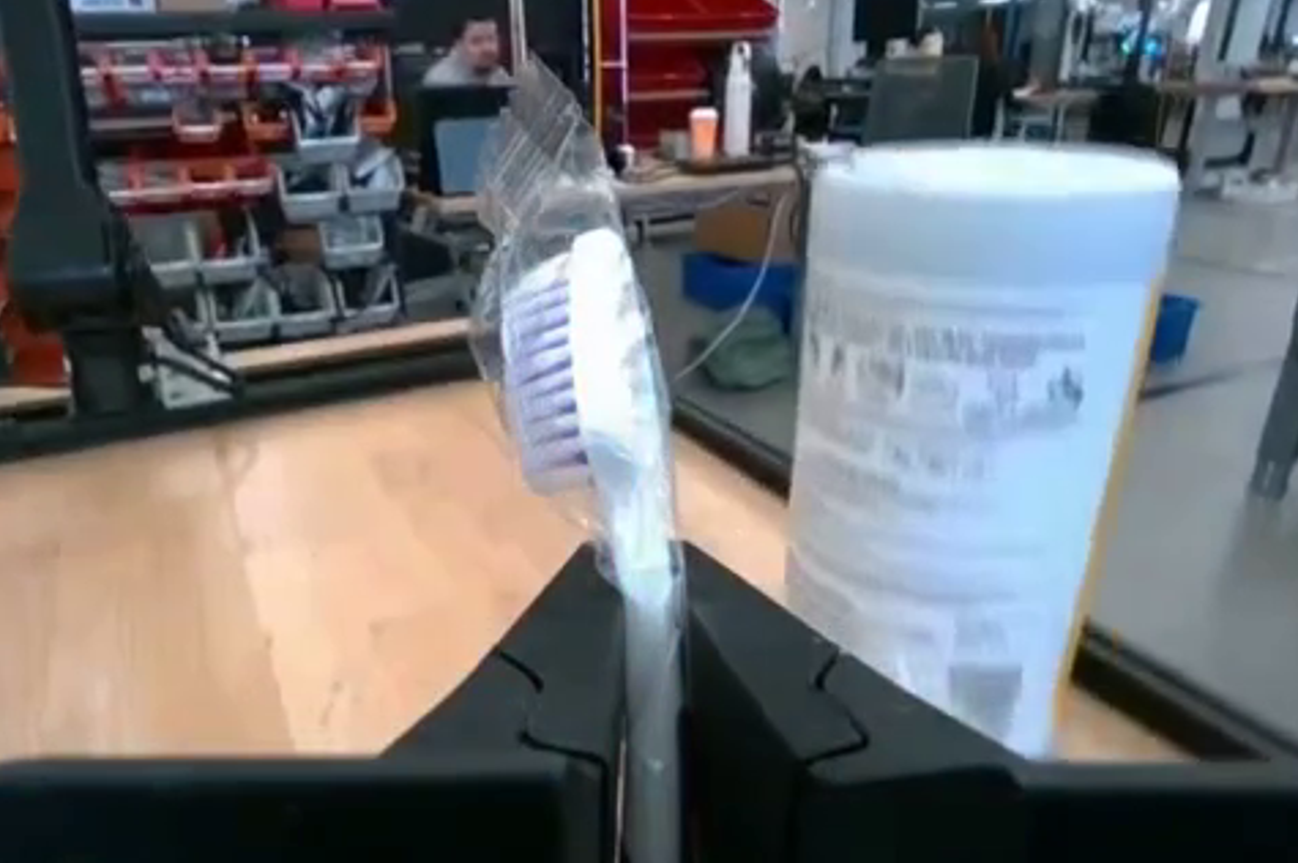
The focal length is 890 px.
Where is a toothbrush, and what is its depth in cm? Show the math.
Position in the image: (583, 391)
Edge pixels: (552, 260), (680, 802)
Size in pixels = √((680 - 552)² + (802 - 260)²) = 557 px
True size ≈ 5.9 cm
Depth = focal length × true size / size in pixels = 890 × 5.9 / 557 = 9.4 cm
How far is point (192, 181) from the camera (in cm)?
216.3
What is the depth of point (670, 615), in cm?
8.8
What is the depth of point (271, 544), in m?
0.501
